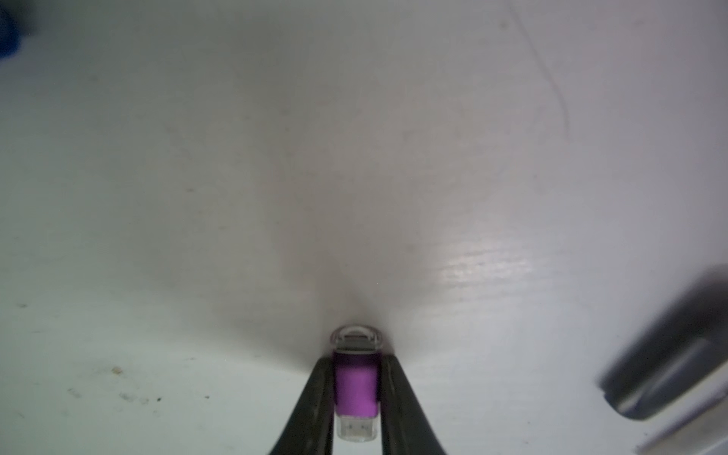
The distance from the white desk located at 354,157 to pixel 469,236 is 0.034 metres.
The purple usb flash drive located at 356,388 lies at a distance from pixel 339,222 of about 0.052 metres.
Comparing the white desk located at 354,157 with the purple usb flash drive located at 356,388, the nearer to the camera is the white desk.
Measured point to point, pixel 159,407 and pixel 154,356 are 0.030 metres apart.
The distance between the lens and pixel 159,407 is 0.101 metres.
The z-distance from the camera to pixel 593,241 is 0.064 metres.
